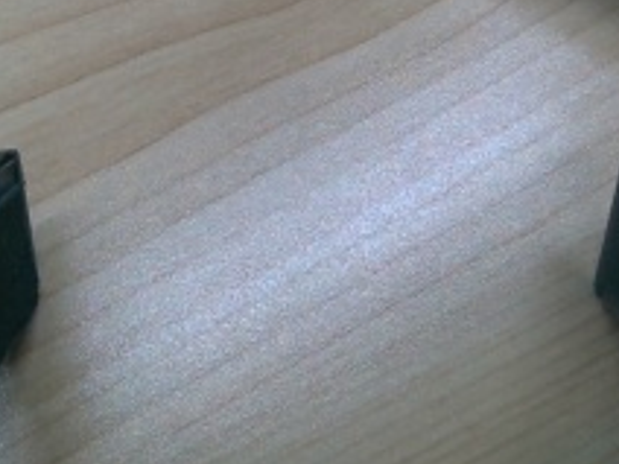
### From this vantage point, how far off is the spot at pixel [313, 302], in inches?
4.0 inches

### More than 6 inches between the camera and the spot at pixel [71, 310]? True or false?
False

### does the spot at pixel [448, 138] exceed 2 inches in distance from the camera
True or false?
True

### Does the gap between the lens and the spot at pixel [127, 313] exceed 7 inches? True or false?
False

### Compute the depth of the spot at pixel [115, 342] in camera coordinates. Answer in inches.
3.8 inches

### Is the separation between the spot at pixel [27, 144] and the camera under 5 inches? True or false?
True

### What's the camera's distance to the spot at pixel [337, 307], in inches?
4.0 inches

